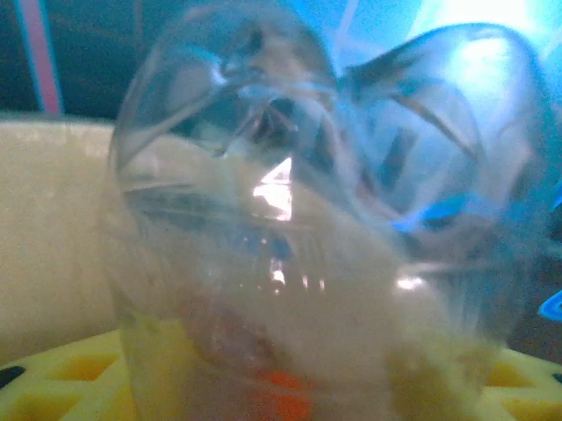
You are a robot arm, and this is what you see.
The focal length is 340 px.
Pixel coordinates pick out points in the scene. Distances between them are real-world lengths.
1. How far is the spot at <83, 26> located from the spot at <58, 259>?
around 134 millimeters
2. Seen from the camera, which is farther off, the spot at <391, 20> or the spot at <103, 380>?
the spot at <391, 20>
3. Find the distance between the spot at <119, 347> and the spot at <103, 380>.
around 10 millimeters
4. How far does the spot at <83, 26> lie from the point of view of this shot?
around 197 millimeters
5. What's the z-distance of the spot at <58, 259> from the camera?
around 177 millimeters
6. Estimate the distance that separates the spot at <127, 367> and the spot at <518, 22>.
around 234 millimeters
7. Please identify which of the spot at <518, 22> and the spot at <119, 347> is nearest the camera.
the spot at <119, 347>
